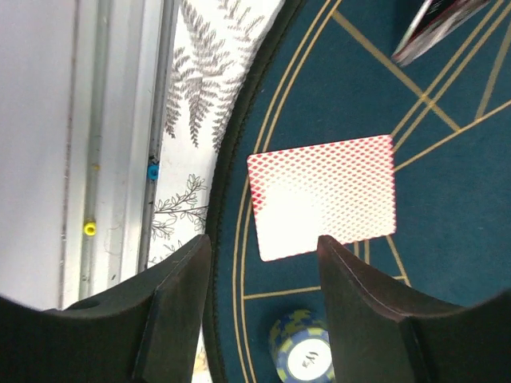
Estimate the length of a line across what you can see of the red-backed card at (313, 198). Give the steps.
True size ≈ 8.8 cm
Edge pixels: (253, 208), (393, 187)
Size in pixels = √((393 − 253)² + (208 − 187)²) = 142 px
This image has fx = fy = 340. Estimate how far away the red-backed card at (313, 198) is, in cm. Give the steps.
Distance from the camera = focal length × true size ÷ size in pixels = 340 × 8.8 ÷ 142 = 21.1 cm
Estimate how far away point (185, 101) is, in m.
0.180
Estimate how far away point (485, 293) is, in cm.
24.8
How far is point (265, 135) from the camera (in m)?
0.188
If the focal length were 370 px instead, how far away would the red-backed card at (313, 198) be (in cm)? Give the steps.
Distance from the camera = focal length × true size ÷ size in pixels = 370 × 8.8 ÷ 142 = 22.9 cm
